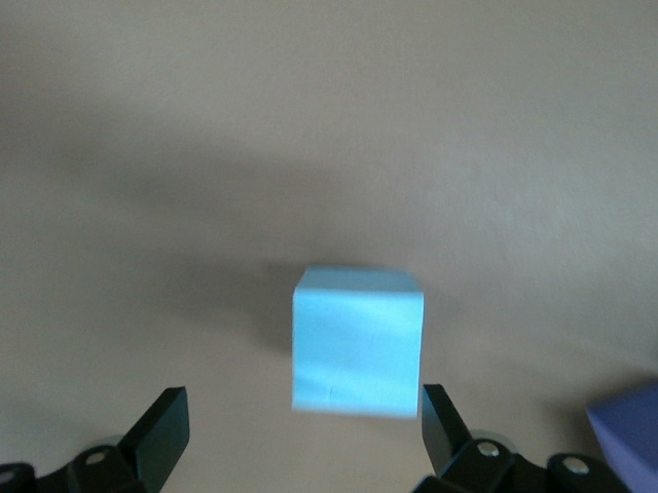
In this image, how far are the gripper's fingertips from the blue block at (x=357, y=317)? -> approx. 43mm
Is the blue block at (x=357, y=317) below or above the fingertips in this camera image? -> above
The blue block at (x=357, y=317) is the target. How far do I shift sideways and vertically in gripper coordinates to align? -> right: 23mm, up: 24mm
